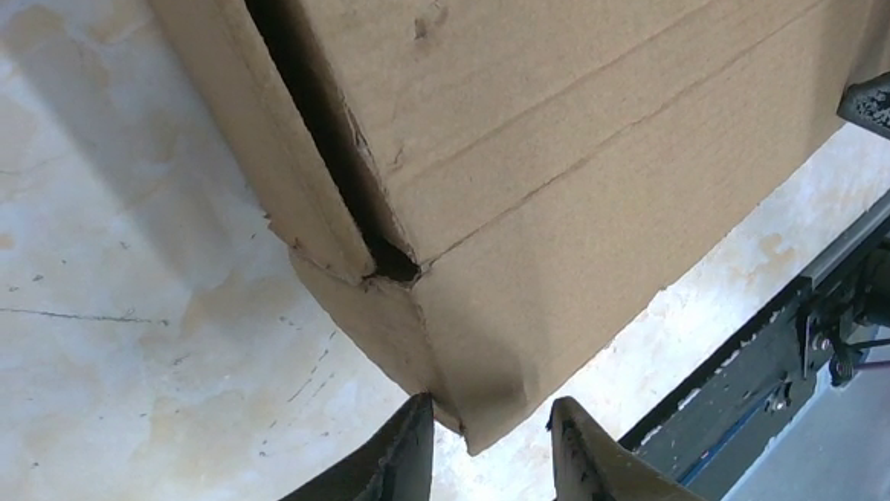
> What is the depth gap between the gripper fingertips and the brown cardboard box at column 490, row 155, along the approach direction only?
2.1 centimeters
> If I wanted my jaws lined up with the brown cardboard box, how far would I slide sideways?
0.2 centimeters left
